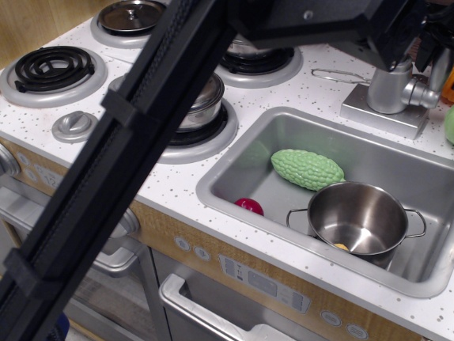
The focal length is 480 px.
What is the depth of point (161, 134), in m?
0.19
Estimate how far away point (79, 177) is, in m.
0.18
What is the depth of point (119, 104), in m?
0.18
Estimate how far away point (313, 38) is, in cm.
17.6
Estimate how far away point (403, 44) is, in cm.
20.2
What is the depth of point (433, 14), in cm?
45.9
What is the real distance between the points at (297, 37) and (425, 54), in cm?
35.8
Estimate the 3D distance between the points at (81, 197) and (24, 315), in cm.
5.1
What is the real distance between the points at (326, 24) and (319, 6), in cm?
0.8
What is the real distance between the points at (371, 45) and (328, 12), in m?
0.03
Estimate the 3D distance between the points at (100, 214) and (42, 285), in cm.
3.5
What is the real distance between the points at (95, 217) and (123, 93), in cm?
4.9
